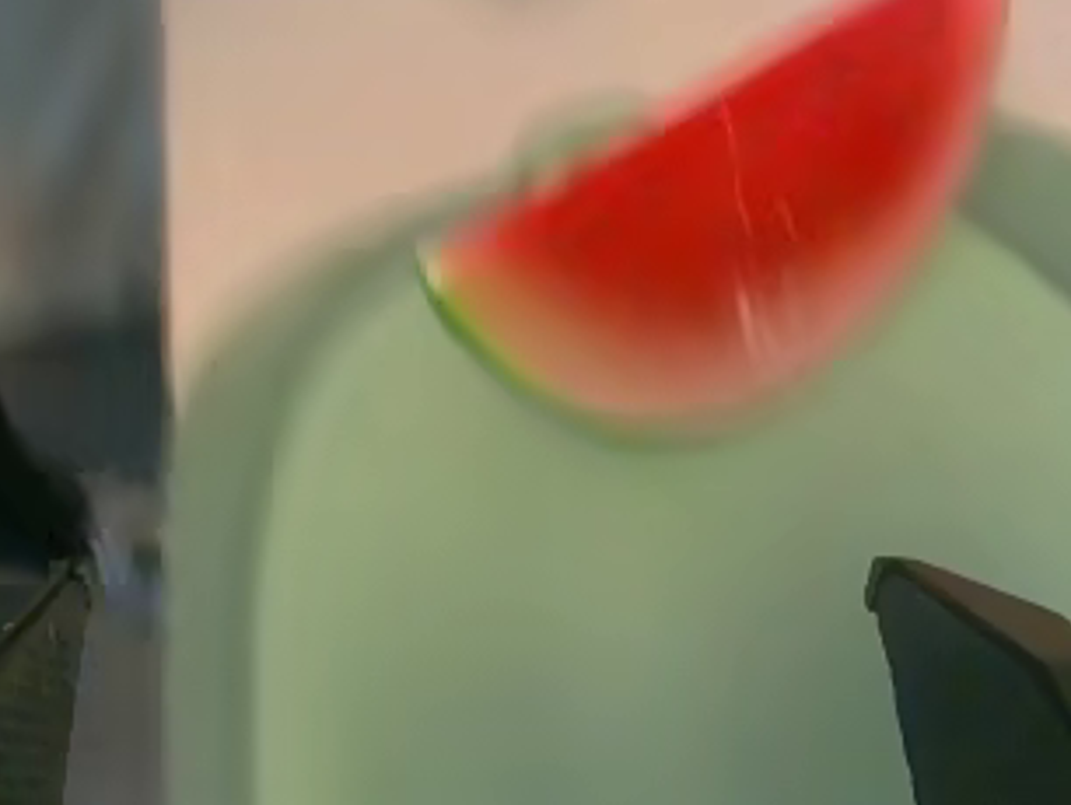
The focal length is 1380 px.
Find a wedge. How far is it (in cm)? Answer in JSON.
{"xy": [750, 190], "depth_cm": 25.1}
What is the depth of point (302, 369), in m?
0.309
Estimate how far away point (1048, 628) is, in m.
0.108
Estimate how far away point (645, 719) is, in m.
0.244
